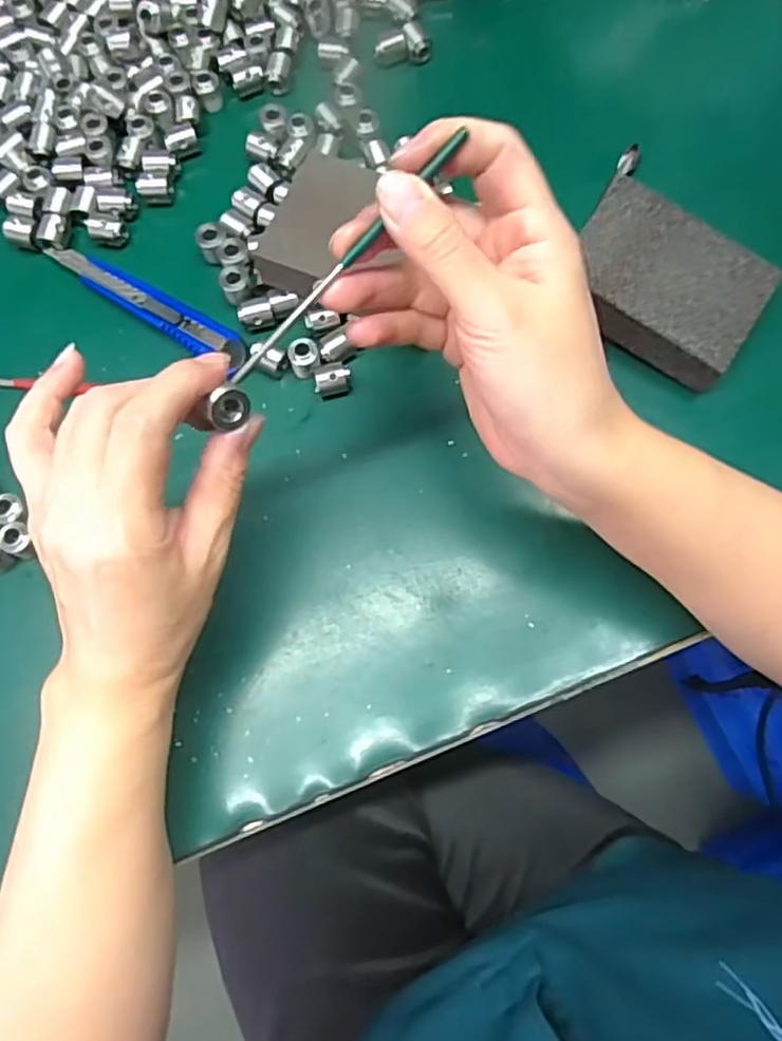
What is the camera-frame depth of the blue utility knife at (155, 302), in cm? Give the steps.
Opposite edges: (43, 250), (243, 359)
True size across the line of sight ~ 12.3 cm
Size in the image = sqrt((243 - 43)**2 + (359 - 250)**2) = 228 px
Focal length ~ 690 px
Distance from the camera = focal length * true size / size in the image = 690 * 12.3 / 228 = 37.2 cm
